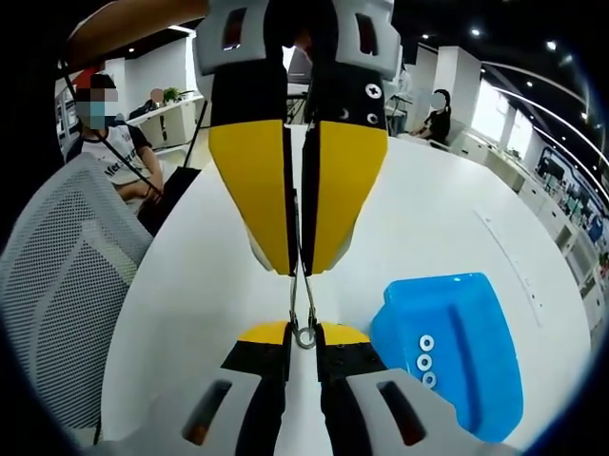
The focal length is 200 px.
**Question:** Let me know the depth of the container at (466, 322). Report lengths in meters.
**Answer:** 0.142 m

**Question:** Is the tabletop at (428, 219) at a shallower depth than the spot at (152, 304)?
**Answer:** no

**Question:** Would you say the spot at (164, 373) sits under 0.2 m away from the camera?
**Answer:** yes

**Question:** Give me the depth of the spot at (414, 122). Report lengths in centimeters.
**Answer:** 353.9 cm

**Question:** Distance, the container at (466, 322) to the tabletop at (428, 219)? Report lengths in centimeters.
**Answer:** 18.3 cm

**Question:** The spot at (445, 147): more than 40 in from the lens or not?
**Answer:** yes

